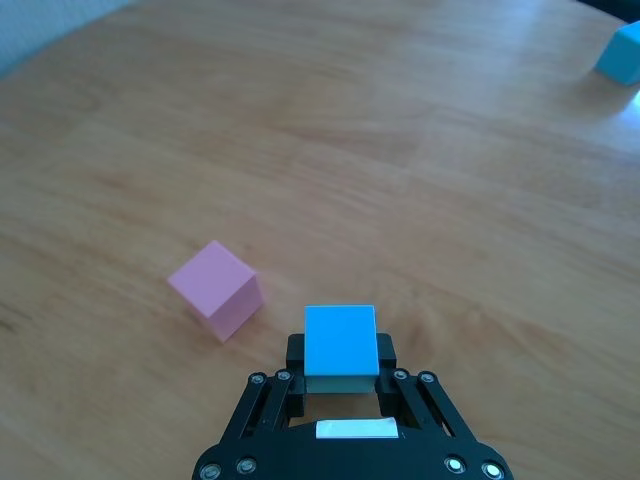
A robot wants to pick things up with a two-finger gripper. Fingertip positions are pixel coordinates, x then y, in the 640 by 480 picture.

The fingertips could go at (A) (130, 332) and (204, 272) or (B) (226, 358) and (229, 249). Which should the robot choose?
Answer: B

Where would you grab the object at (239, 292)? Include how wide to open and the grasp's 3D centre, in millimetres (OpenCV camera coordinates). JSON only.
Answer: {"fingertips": [[161, 278], [287, 327]], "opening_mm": 75, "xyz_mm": [-48, 30, 201]}

